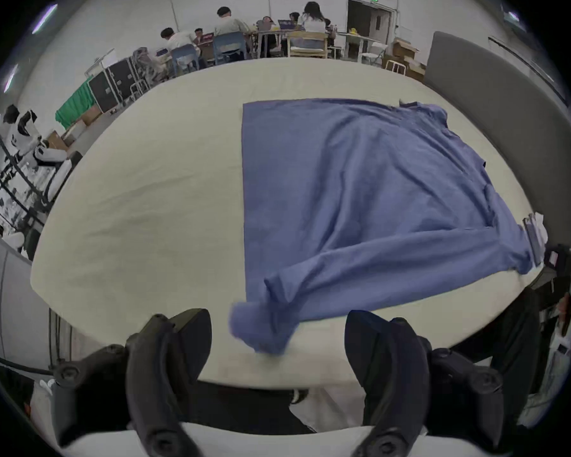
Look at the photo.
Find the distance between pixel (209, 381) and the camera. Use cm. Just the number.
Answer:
13.1
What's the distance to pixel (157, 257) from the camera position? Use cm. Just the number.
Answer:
19.7
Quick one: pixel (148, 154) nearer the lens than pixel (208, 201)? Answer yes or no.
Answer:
No
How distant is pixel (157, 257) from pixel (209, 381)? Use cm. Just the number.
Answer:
16.4
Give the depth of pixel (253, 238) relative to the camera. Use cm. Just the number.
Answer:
20.9
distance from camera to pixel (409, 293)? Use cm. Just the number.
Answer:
16.7
